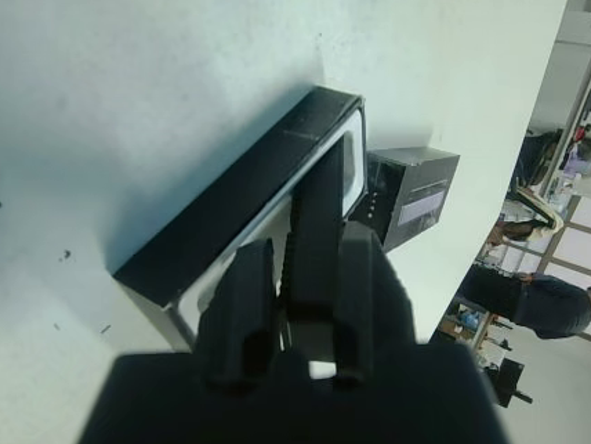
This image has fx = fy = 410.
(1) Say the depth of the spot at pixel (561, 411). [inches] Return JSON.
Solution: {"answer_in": 154.0}
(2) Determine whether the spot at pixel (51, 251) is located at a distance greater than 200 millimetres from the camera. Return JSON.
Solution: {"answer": false}
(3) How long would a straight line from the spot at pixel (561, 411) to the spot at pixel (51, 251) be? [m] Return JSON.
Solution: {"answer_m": 5.054}
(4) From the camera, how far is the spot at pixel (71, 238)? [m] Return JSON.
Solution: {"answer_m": 0.102}
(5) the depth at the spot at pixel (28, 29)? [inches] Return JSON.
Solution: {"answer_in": 3.2}
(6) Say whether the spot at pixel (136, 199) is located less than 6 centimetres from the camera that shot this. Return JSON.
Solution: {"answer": false}
